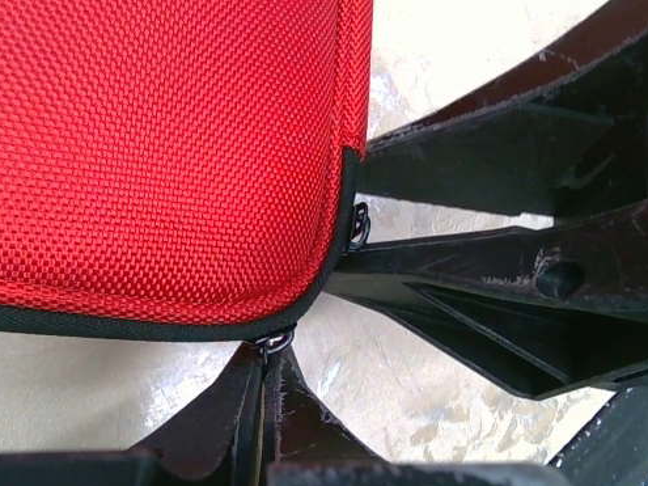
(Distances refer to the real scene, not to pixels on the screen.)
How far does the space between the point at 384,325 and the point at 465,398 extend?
67mm

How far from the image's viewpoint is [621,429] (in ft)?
1.107

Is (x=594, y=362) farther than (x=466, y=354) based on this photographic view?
No

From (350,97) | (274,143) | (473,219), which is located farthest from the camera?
(473,219)

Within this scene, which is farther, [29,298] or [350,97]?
[350,97]

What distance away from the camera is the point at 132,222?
0.100 metres

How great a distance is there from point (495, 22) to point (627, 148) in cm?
22.2

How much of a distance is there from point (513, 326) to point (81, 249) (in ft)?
0.352

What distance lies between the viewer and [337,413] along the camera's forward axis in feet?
0.757

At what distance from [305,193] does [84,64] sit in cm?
5.4

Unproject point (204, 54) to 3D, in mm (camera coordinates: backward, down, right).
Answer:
(-112, -41, -26)

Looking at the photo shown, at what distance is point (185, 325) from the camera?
10.5cm

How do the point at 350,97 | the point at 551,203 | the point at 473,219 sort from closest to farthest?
the point at 350,97
the point at 551,203
the point at 473,219

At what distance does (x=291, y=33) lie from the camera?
5.07 inches

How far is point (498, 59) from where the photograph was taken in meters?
0.324

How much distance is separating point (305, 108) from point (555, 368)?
0.304 feet

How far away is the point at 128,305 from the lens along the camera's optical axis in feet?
0.325

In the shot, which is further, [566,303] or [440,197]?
[440,197]

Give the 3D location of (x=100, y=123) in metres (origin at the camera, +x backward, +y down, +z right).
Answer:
(-0.100, -0.024, -0.045)

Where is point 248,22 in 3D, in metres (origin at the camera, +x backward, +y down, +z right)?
(-0.121, -0.051, -0.018)

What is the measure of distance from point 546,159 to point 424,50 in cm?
16.7

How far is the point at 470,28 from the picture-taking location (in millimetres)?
314

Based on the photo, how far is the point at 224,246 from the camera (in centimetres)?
10.9
